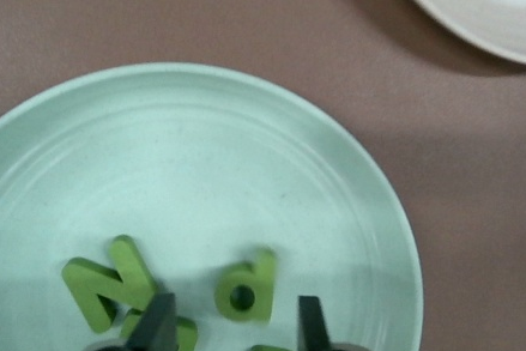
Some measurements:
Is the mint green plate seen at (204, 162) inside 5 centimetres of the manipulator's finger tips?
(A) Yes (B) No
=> (B)
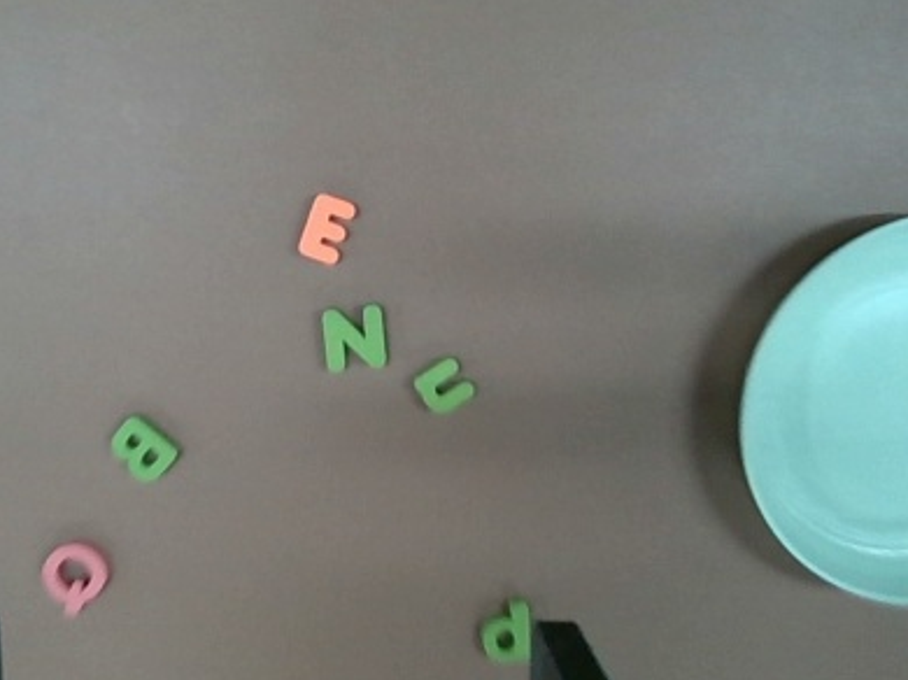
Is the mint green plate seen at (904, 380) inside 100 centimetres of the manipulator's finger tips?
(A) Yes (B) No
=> (A)
